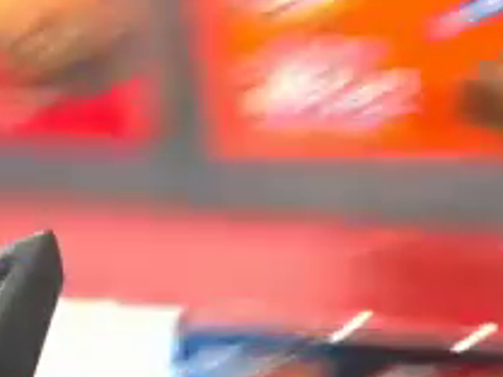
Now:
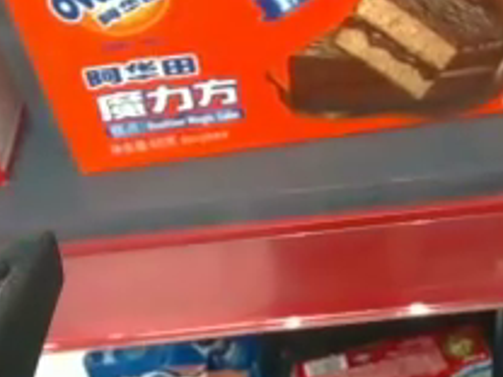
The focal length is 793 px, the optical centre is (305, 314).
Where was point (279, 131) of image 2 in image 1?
[425, 143]
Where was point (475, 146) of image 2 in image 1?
out of view
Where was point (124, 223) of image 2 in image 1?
[263, 204]
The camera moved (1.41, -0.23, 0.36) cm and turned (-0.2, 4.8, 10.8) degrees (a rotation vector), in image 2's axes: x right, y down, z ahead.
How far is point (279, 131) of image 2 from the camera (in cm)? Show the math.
Same point in image 1: (425, 143)
Lens distortion: small
Corrected for the turn = (425, 143) rotated by (0.2, -4.8, -10.8) degrees = (324, 128)
Parallax in x = 324 - 279 = 45 px
Pixels from centre = 324 - 305 = 19 px
Depth = (focal length * move right - pixels from centre * move ahead) / parallax = (793 * 1.41 - 19 * 0.36) / 45 = (1118.13 - 6.84) / 45 = 1111.29 / 45 = 24.7 cm
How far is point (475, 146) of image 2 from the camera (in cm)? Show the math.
Same point in image 1: out of view, so can't triangulate
Depth ≈ 23.1 cm
